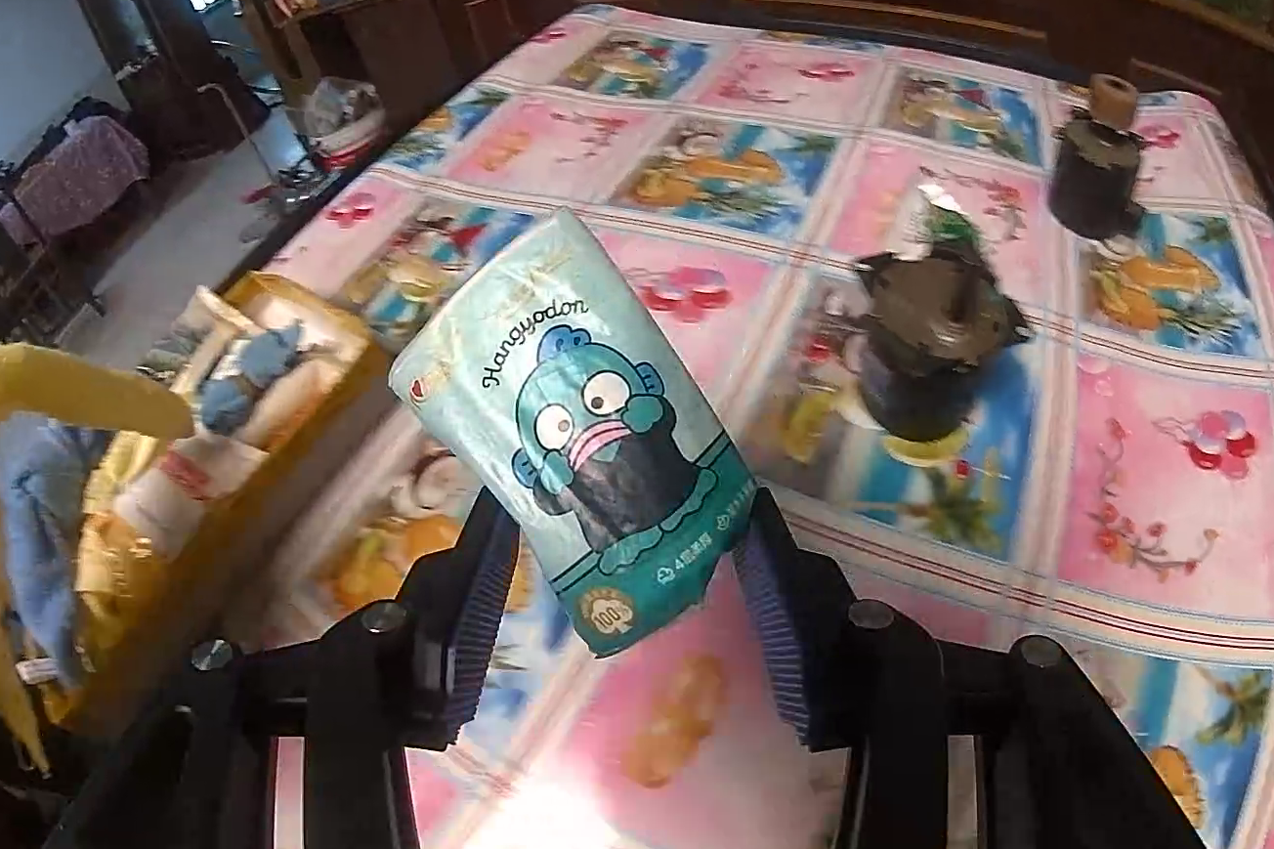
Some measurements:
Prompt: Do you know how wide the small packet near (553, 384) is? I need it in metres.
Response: 0.041 m

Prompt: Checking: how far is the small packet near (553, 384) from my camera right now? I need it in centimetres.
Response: 10.5 cm

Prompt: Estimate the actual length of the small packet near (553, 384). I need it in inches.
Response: 2.8 in

